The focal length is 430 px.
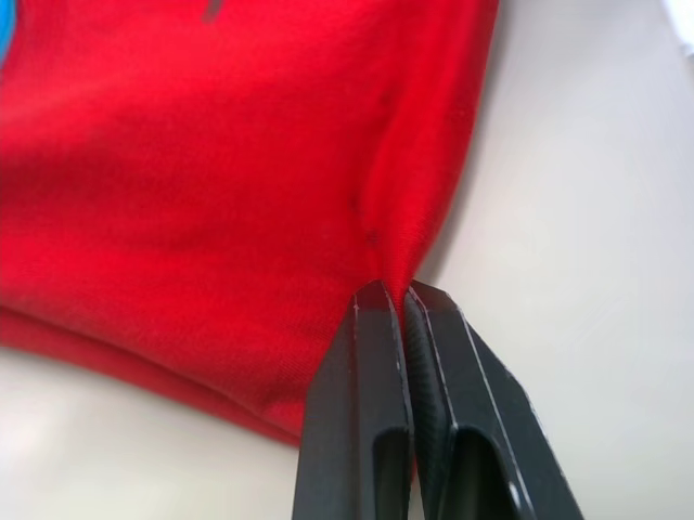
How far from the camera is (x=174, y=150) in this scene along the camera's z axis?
111 millimetres

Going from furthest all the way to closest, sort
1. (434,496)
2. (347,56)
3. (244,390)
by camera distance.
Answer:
(347,56)
(244,390)
(434,496)

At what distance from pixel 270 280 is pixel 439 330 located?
0.146 feet

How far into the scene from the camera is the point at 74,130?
11.3 centimetres

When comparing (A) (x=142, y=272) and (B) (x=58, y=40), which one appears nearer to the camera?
(A) (x=142, y=272)

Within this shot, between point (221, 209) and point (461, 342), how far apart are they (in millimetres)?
67

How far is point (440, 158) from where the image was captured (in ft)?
0.335

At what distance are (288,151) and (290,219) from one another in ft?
0.065

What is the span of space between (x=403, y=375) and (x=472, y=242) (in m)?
0.059

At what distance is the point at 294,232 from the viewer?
0.342 feet

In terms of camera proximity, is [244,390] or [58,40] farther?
[58,40]

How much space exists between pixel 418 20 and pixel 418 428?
4.43 inches

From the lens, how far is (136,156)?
0.364ft

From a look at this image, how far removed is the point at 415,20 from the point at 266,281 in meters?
0.088

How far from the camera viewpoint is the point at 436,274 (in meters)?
0.112

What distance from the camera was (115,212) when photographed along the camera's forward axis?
0.107 m

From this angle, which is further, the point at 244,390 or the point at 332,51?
the point at 332,51

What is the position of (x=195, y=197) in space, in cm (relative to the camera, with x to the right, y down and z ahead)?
(-3.8, -1.6, 10.7)

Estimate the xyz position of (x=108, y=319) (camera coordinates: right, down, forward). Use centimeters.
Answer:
(-5.3, 1.3, 9.4)

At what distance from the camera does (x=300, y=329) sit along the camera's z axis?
0.091m

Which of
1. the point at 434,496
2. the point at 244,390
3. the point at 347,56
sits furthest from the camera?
the point at 347,56

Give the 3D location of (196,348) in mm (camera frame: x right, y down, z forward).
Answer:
(-31, 19, 89)

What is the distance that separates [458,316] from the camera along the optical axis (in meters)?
0.074
